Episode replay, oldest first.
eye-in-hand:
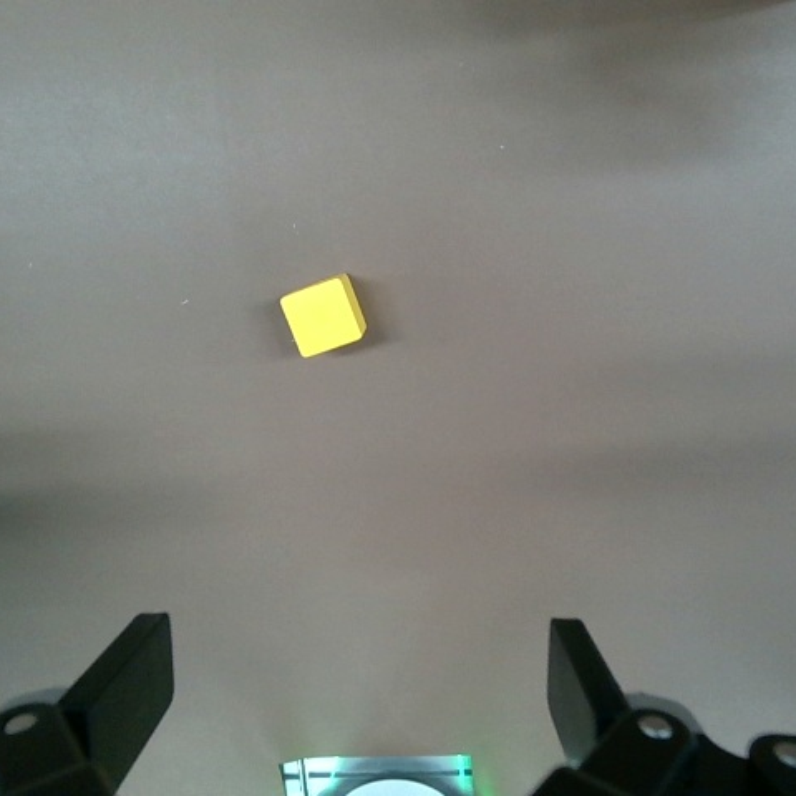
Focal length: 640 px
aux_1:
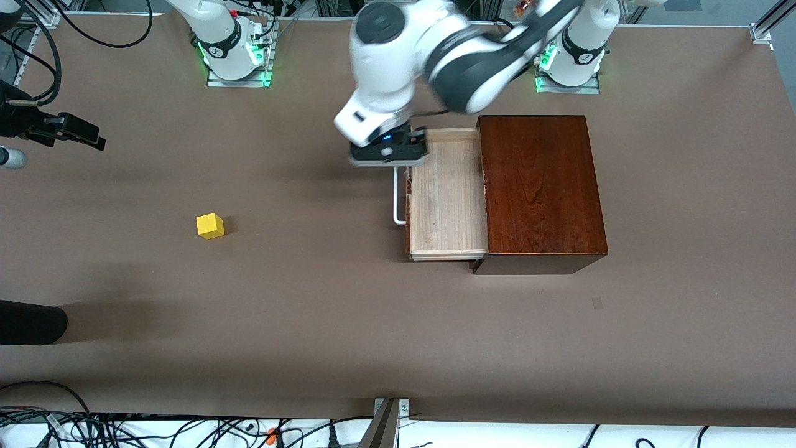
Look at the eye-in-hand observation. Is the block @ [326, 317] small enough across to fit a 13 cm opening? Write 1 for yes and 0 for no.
1
